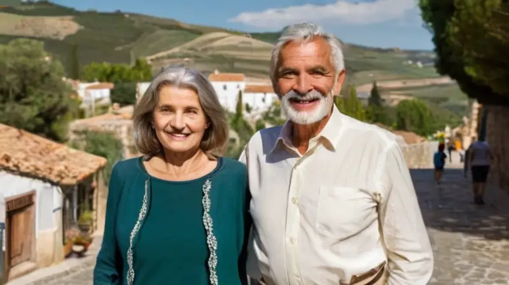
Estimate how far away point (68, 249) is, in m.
11.74
